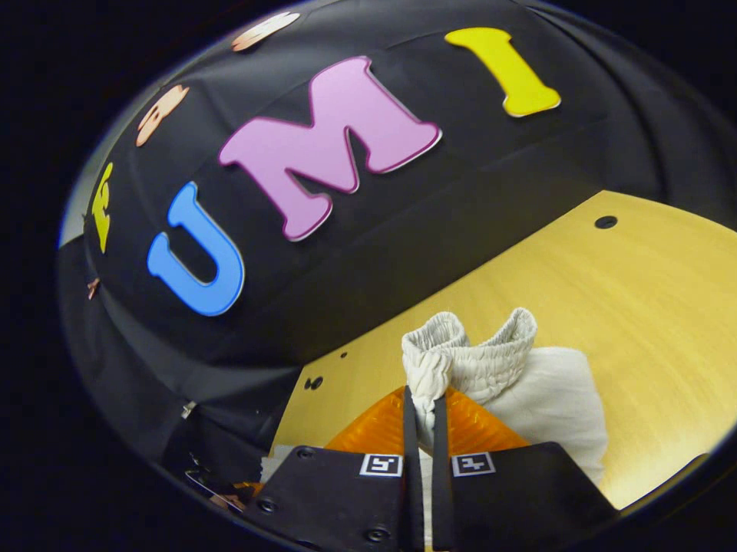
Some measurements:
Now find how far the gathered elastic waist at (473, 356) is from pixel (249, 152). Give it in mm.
Best guess: 531 millimeters.

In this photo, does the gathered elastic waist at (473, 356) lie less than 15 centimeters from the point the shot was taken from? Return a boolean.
true

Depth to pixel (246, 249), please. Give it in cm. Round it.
The depth is 52 centimeters.

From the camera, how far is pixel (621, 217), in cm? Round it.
That's 30 centimeters.

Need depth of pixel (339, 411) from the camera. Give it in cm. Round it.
About 49 centimeters.

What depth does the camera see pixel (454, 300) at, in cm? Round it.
It's about 55 centimeters away.

